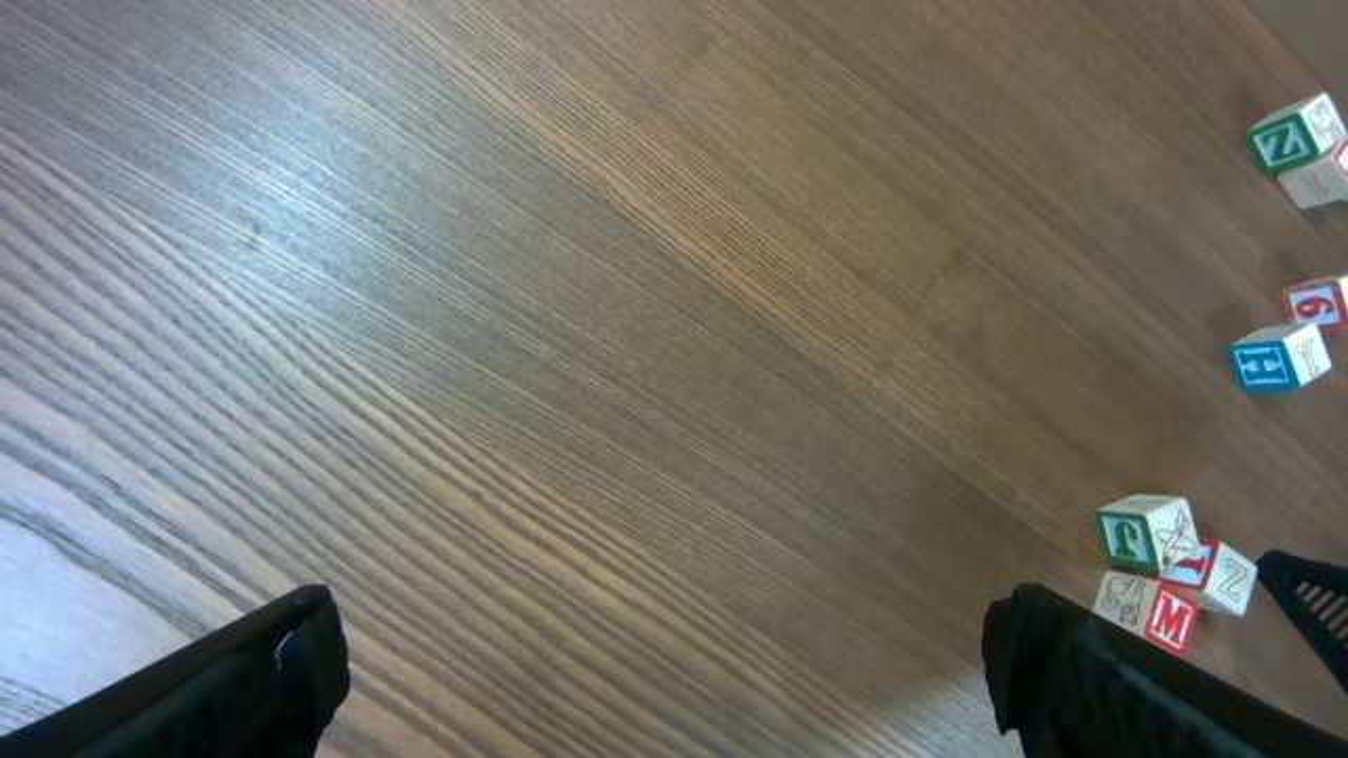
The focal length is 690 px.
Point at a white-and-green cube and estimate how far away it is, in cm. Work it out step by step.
Pixel: (1298, 133)
Edge pixels: (1283, 108), (1309, 161)
Apparent size = √((1309 − 1283)² + (161 − 108)²) = 59 px
Actual size ≈ 3.6 cm
Distance from the camera = focal length × actual size ÷ apparent size = 690 × 3.6 ÷ 59 = 42.1 cm
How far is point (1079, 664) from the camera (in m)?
0.078
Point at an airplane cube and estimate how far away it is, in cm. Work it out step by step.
Pixel: (1279, 356)
Edge pixels: (1269, 326), (1290, 388)
Apparent size = √((1290 − 1269)² + (388 − 326)²) = 65 px
Actual size ≈ 3.7 cm
Distance from the camera = focal length × actual size ÷ apparent size = 690 × 3.7 ÷ 65 = 39.3 cm
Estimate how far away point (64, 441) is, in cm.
24.0
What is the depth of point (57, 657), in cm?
23.5
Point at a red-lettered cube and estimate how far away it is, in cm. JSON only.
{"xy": [1144, 603], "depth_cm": 34.0}
